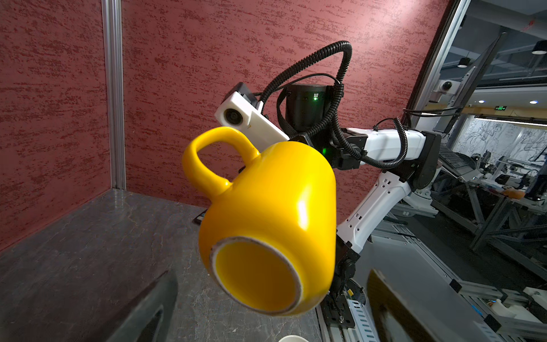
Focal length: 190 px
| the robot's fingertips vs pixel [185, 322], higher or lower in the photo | Higher. |
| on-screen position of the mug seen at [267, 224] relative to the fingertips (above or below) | Above. |
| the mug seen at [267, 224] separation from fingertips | 1 inch. |
